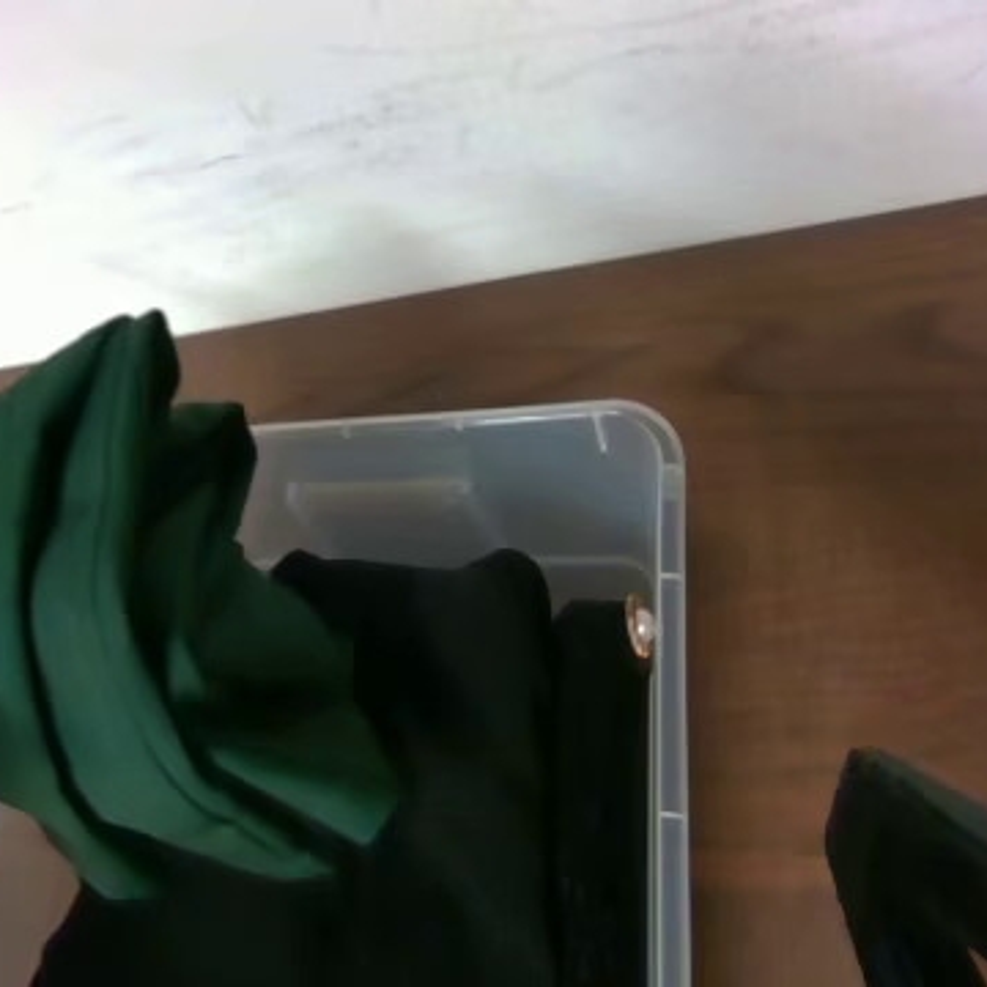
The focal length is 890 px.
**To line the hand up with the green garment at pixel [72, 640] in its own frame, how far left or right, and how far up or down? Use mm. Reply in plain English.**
The in-plane displacement from the gripper axis to the green garment at pixel [72, 640] amounts to 79 millimeters to the left and 54 millimeters down.

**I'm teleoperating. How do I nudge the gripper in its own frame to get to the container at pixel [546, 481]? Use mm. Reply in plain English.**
Using the gripper's own axes, the move from the fingertips to the container at pixel [546, 481] is 68 millimeters to the right, 90 millimeters down and 292 millimeters forward.

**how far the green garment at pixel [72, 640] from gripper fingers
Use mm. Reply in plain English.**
The gap from the gripper tips to the green garment at pixel [72, 640] is around 148 millimeters.

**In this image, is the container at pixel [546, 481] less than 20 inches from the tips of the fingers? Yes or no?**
yes

